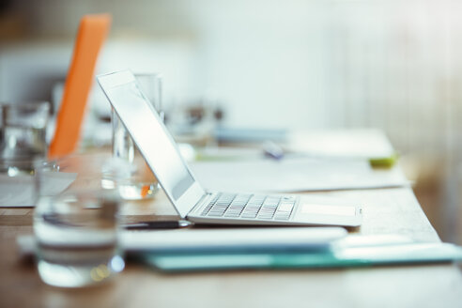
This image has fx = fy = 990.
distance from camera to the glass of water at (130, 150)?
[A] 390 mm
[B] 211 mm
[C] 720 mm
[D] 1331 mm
D
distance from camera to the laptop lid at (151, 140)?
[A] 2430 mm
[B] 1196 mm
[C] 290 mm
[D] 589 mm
B
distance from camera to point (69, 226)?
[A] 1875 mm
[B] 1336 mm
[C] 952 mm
C
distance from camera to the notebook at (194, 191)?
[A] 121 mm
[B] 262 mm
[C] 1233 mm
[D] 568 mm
C
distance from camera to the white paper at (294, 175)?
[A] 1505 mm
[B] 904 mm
A
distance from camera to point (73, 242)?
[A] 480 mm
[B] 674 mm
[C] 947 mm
C
